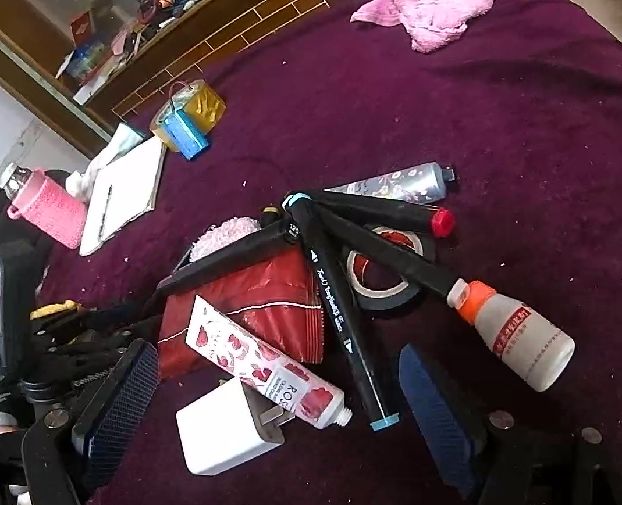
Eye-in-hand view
How far back from the lens is the white charger at (x=229, y=425)?

approximately 0.180 metres

the tape roll at (x=380, y=276) or the pink cloth at (x=427, y=9) nearer to camera

the tape roll

How far is the wooden shelf at (x=180, y=27) from me, looking through this camera?

approximately 0.943 metres

Straight-line distance, the wooden shelf at (x=180, y=27) to the pink cloth at (x=427, y=9)?

approximately 0.969 metres

the depth at the rose hand-cream tube at (x=264, y=364)?

approximately 0.180 metres

Which has the larger distance to the camera, the pink bottle at (x=49, y=207) or the small white bottle at (x=526, y=337)?

the pink bottle

How far is the surface at (x=45, y=149) from me, looking through this camera?

approximately 1.453 metres

